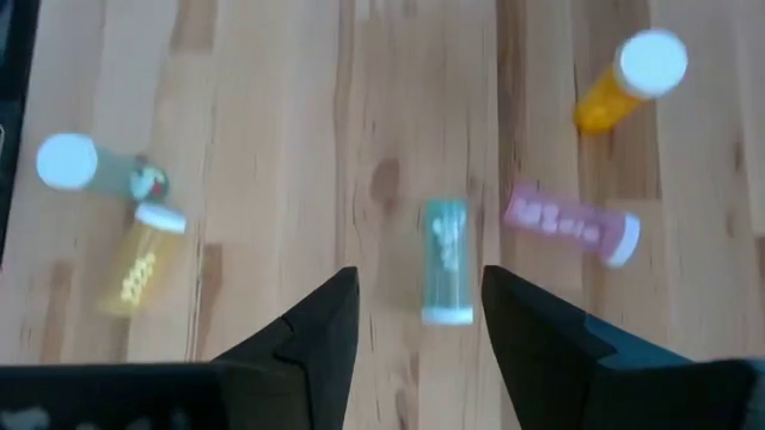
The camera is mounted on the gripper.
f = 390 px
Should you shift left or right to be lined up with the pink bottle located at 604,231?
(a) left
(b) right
b
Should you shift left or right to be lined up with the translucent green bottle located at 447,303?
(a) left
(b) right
b
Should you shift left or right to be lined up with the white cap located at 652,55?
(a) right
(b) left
a
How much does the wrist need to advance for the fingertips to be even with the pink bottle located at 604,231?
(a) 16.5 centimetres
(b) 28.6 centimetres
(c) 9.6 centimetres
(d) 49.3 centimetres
c
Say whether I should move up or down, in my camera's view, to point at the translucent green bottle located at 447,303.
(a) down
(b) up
a
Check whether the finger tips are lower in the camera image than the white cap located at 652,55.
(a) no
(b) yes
b
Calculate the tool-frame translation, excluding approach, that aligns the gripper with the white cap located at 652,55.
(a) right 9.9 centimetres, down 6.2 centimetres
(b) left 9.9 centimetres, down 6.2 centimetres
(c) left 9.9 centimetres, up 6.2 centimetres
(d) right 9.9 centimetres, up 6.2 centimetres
d
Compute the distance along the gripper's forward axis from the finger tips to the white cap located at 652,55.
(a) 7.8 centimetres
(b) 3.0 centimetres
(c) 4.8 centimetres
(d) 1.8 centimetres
a
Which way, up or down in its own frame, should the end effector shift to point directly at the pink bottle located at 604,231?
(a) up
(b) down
b
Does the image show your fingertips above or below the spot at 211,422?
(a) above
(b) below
a
